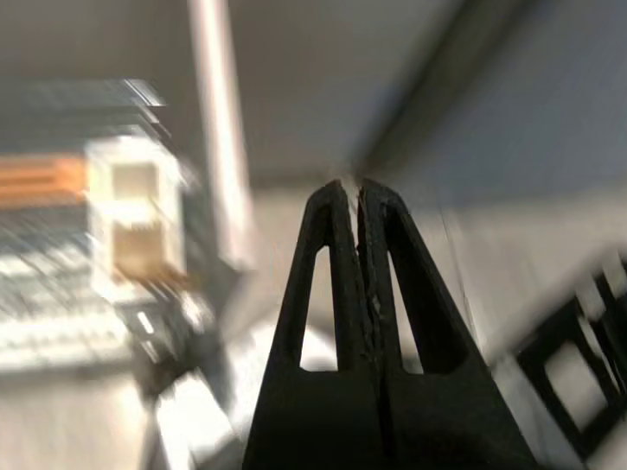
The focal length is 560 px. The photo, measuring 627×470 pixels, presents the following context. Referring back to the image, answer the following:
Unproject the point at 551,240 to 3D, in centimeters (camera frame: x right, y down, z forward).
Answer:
(56.0, 1.4, 134.3)

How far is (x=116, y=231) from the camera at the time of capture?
0.576 m

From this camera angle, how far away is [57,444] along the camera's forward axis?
0.999 meters

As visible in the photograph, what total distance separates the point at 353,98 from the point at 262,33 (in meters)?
0.236

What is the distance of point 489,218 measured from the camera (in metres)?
1.338

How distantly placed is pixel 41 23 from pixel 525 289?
1102 millimetres

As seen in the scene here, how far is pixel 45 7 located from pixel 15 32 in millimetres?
52

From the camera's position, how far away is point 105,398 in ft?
3.394

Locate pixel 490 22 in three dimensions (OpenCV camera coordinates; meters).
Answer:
(0.216, -0.262, 0.692)

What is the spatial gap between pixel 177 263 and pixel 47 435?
65.8 cm

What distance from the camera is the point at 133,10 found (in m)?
0.618

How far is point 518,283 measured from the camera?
1292mm

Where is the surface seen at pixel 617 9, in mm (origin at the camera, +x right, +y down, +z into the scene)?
(391, -291, 727)

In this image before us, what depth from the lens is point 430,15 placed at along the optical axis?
0.763 meters

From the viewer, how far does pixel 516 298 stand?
1.279m

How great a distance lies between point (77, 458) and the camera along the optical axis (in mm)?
998

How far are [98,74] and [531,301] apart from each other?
102.6 centimetres

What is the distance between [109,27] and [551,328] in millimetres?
591
